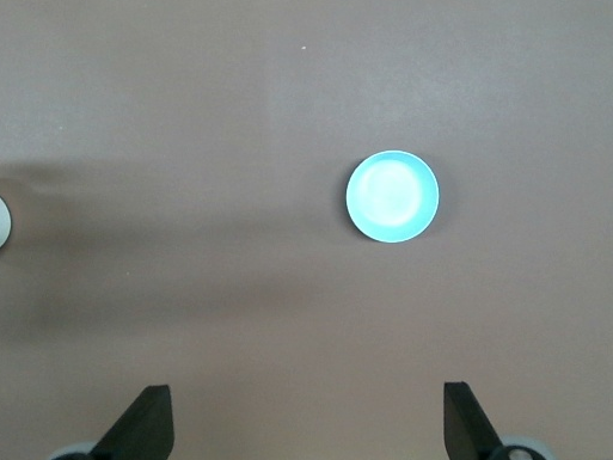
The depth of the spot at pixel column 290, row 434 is 713 mm.
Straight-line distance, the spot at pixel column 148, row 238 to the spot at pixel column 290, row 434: 364 mm.
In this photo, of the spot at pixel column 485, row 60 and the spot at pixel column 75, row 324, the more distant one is the spot at pixel column 75, row 324.
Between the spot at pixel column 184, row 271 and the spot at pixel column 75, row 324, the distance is 185 mm.
